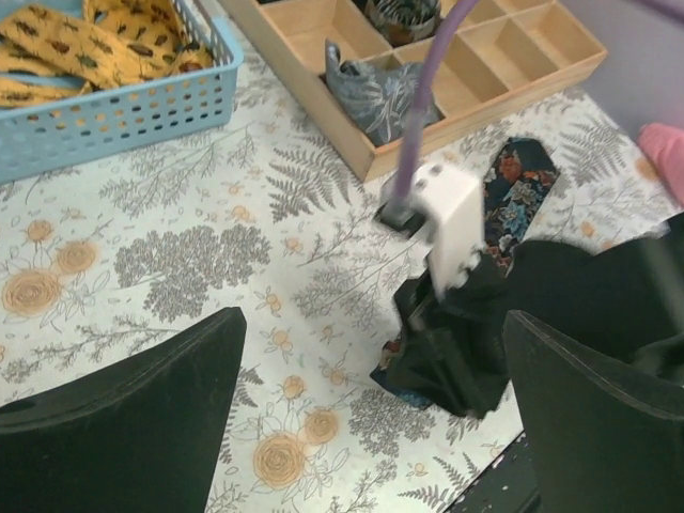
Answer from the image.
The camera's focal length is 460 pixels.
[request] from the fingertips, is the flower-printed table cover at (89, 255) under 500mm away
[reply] Yes.
